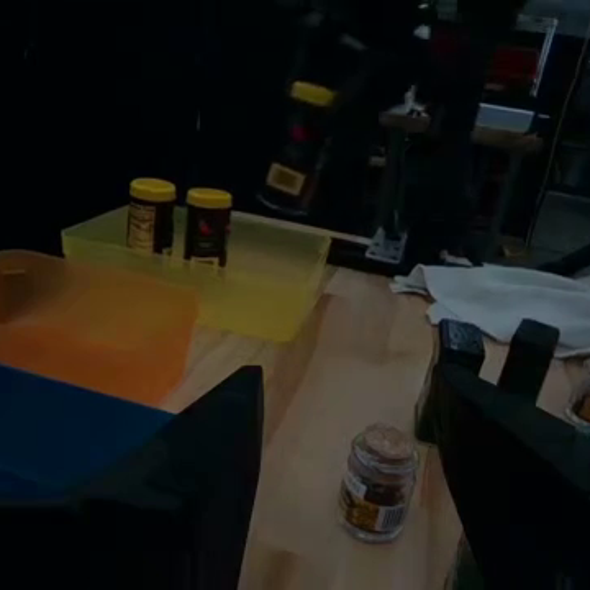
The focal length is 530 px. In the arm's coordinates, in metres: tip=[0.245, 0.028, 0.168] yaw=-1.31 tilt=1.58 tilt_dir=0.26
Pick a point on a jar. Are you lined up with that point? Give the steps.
Jar: at (304, 140)
Spot straight below the gripper: below the image
Error right in the image ≈ -0.016 m
Error up in the image ≈ 0.380 m
Image right, in the arm's axes = (cos(yaw), sin(yaw)) = (cos(-1.31), sin(-1.31)) = (0.258, -0.966)
Image up, in the arm's axes = (-sin(yaw), cos(yaw)) = (0.966, 0.258)
Move = error right × image right + error up × image up = -0.016 × (0.258, -0.966) + 0.380 × (0.966, 0.258) = (0.363, 0.113) m
New position = tip + move = (0.245, 0.028) + (0.363, 0.113) = (0.608, 0.141) m
Distance to move = √(0.363² + 0.113²) = 0.380 m
Lined up (within 0.02 m)? 0.380 ≥ 0.02, so no
